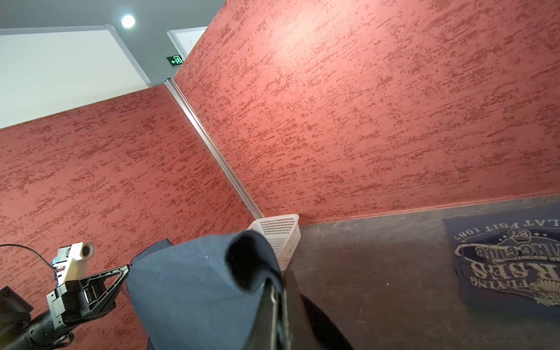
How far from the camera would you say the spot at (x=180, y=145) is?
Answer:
It's about 954 millimeters away.
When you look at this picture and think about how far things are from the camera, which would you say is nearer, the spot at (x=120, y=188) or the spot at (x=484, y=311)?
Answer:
The spot at (x=484, y=311).
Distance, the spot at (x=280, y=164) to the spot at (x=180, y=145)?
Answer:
488 millimeters or so.
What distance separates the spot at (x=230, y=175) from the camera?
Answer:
1117 millimeters or so.
